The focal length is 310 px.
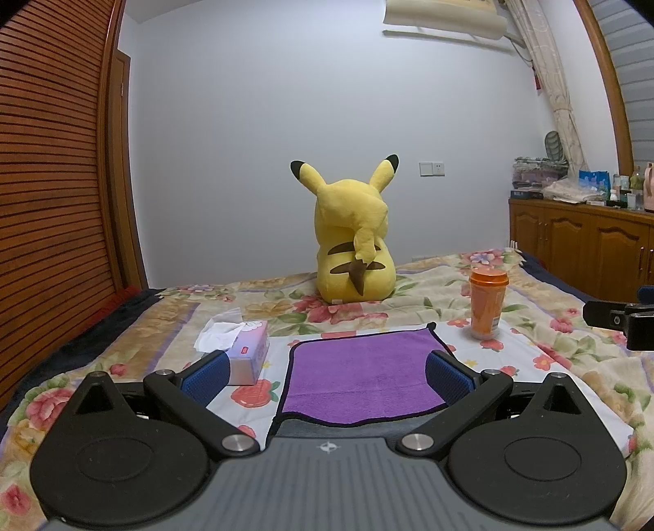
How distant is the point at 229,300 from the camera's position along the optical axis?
95.6 centimetres

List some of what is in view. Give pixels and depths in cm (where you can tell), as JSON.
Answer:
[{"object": "yellow plush toy", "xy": [352, 241], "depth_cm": 83.6}, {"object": "purple towel", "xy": [364, 374], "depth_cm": 47.7}, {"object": "slatted wardrobe", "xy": [53, 184]}, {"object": "orange cup", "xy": [487, 304], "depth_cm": 52.0}, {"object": "tissue box", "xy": [241, 351], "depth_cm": 47.0}]

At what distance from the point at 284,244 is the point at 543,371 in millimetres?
1605

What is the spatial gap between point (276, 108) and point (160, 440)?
6.255 ft

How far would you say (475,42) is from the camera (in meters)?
1.472

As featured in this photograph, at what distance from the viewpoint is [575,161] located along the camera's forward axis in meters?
1.290

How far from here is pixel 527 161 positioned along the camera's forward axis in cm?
152.9

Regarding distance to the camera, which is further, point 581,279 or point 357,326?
point 581,279

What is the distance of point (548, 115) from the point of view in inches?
59.18

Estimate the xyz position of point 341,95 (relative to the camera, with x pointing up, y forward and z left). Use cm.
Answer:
(113.8, 159.4, -6.5)

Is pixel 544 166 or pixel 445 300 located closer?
pixel 445 300

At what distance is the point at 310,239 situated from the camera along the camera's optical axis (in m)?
1.827

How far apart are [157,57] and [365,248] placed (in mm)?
2046

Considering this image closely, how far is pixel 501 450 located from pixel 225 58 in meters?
2.158

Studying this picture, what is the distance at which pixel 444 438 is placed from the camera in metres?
0.061

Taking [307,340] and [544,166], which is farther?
[544,166]

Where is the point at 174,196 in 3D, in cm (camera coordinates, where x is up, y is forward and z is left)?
(55.1, 169.6, 99.3)

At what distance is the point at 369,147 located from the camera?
1.693m
